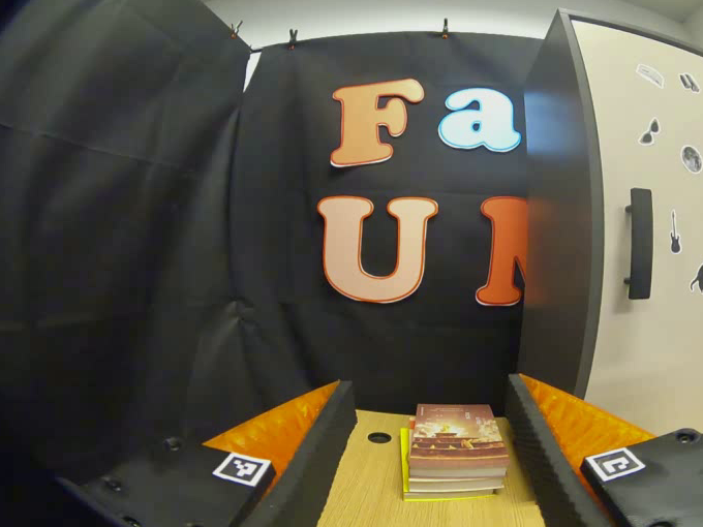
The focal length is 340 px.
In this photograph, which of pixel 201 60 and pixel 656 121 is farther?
pixel 201 60

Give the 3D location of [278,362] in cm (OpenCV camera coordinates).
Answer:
(-22.5, 32.4, 92.8)

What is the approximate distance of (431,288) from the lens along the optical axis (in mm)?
790

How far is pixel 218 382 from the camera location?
0.852 meters

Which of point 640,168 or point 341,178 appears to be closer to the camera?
point 640,168

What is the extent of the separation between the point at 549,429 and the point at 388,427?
2.598 ft

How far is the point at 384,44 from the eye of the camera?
82.5cm

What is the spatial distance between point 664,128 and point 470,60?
27.28 inches

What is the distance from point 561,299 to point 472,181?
1.479 ft

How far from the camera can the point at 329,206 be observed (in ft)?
2.817

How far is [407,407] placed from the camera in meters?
0.843

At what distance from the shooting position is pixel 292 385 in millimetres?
931

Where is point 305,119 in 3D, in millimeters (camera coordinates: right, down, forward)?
(-154, -460, 882)

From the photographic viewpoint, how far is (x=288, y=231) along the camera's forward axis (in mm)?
905

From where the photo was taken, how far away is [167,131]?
75.4 cm

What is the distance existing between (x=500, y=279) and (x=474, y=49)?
0.789 meters

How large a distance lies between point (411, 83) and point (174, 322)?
3.252 feet

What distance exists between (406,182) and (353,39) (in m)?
0.591

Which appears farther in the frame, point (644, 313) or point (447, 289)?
point (447, 289)

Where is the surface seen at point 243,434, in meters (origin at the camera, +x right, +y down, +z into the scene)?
(-0.045, 0.072, 0.105)

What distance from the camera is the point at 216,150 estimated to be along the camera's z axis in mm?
893
